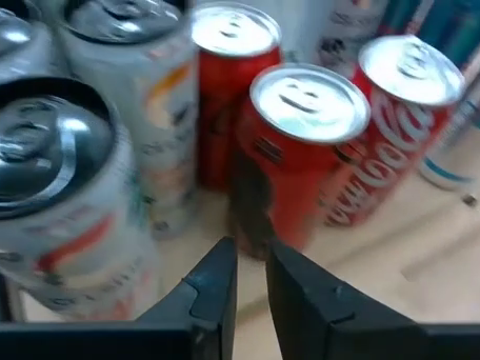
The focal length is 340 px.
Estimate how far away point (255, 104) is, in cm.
15.6
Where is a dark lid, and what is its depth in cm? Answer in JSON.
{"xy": [18, 146], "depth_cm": 9.6}
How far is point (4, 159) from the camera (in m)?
0.09
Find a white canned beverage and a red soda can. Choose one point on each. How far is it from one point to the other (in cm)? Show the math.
White canned beverage: at (132, 54), depth ≈ 12.8 cm
Red soda can: at (408, 79), depth ≈ 17.1 cm
Offset across the image ≈ 12.8 cm
Depth offset = 17.1 - 12.8 = 4.3 cm
Straight-line distance = √(offset across the image² + depth offset²) = √(12.8² + 4.3²) = 13.5 cm
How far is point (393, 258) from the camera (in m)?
0.30
